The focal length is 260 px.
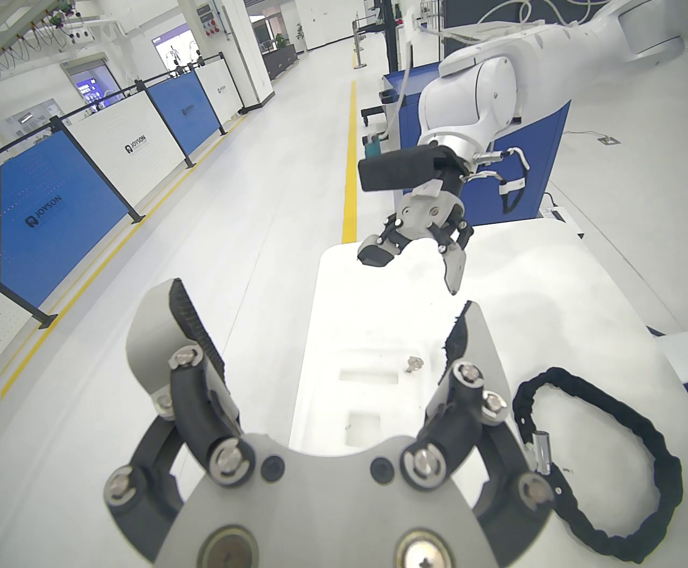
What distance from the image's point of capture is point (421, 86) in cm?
92.0

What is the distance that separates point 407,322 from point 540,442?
26.6 cm

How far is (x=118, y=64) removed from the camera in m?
4.380

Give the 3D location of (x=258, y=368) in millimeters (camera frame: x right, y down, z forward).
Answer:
(-342, 385, 1237)

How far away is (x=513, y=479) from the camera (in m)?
0.063

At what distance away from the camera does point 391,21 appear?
6.630 ft

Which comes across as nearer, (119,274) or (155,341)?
(155,341)

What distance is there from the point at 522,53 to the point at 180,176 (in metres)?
4.396

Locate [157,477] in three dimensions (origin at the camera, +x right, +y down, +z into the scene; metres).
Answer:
(-0.048, 0.052, 0.068)

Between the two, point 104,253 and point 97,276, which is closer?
point 97,276

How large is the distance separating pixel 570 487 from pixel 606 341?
0.250m

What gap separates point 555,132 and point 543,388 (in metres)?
1.075

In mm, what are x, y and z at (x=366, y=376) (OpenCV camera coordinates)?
(62, 145, 423)

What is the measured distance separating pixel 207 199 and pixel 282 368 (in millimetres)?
2385

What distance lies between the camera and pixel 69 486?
1032 mm

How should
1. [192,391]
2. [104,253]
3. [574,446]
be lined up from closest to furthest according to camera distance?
[192,391]
[574,446]
[104,253]

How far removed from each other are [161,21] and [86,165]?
14.345ft

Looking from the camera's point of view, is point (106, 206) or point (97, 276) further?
point (106, 206)

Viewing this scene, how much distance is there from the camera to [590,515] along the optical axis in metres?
0.264

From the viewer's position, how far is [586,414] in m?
0.335

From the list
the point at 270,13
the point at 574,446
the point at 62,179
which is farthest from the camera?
the point at 270,13

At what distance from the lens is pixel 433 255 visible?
2.000 feet

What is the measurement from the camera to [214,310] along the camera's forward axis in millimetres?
1589
